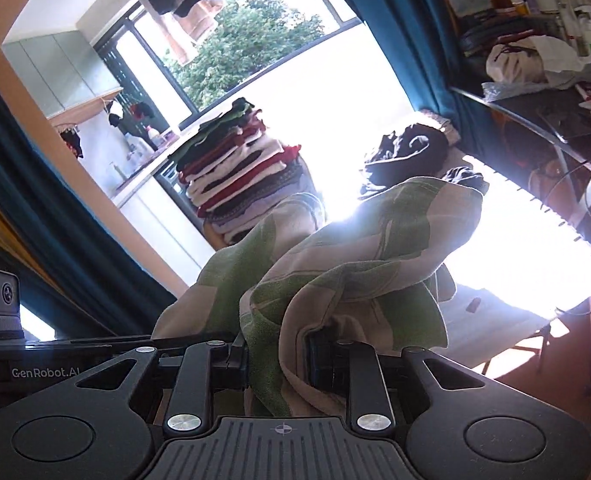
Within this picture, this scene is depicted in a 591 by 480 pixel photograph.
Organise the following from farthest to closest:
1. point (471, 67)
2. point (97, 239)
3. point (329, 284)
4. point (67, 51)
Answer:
point (67, 51)
point (97, 239)
point (471, 67)
point (329, 284)

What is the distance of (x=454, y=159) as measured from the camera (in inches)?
39.11

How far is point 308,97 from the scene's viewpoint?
257.5cm

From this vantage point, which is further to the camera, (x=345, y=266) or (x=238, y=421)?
(x=345, y=266)

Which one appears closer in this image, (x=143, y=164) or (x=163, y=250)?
(x=163, y=250)

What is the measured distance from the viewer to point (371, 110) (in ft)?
8.518

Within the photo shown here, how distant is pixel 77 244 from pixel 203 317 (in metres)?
1.745

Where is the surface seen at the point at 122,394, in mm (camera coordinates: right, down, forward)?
(-38, 34, 59)

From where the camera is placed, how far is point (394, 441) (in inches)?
2.03

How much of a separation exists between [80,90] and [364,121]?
2431 millimetres

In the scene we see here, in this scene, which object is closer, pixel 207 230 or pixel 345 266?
pixel 345 266

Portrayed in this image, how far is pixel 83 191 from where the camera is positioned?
159.7cm

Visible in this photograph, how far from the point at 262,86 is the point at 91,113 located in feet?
5.069

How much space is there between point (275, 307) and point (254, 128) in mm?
1435

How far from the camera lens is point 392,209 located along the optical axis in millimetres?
105

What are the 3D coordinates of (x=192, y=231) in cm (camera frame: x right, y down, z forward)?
(-81.6, -7.0, 249.7)

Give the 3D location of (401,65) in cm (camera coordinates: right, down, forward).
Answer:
(41.2, -66.8, 106.1)

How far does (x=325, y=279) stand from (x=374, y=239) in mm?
21

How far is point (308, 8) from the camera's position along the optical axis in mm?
2217

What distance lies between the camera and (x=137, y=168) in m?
2.677

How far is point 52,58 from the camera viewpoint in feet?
5.798

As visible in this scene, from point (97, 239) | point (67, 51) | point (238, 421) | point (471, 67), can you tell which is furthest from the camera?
point (67, 51)

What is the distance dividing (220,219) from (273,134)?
1.572ft
